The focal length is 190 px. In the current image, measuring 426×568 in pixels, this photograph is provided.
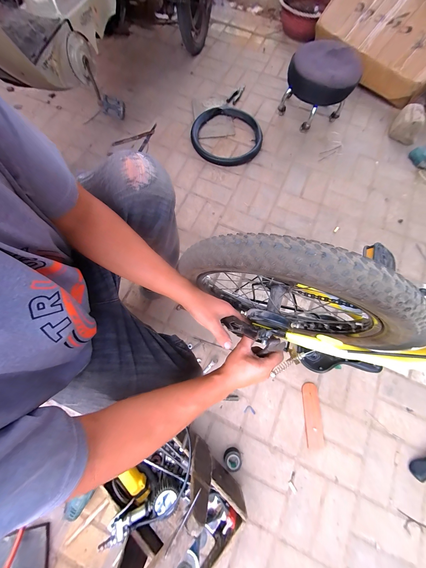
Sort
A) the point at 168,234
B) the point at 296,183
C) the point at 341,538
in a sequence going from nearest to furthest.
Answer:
1. the point at 168,234
2. the point at 341,538
3. the point at 296,183

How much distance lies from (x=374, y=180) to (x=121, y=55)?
1616mm

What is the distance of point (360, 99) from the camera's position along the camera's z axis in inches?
40.99

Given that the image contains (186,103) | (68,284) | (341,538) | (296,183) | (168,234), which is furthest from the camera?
(186,103)

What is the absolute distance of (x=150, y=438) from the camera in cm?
26.8

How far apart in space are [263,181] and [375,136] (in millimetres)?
671

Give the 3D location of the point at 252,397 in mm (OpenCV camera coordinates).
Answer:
(140, 398, 652)

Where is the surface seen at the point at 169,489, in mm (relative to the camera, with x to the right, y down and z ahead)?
(-117, 555, 504)

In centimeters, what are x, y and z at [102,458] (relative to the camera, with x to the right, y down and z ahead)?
(-14.0, 22.2, 23.8)

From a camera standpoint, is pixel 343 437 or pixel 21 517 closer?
pixel 21 517

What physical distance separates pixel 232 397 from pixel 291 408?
206 mm

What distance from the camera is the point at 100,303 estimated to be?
371mm

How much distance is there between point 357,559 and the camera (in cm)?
53.2

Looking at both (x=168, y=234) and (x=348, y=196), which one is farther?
(x=348, y=196)

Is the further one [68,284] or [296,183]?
[296,183]

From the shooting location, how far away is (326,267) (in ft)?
0.590

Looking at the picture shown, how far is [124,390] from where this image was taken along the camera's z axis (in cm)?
36.4

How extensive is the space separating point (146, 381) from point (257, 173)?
3.261 ft

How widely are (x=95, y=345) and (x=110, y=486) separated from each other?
0.455 meters

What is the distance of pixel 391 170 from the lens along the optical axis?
93.2 cm

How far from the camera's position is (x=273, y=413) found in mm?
631

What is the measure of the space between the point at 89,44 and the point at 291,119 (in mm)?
985

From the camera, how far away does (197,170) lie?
0.935 m
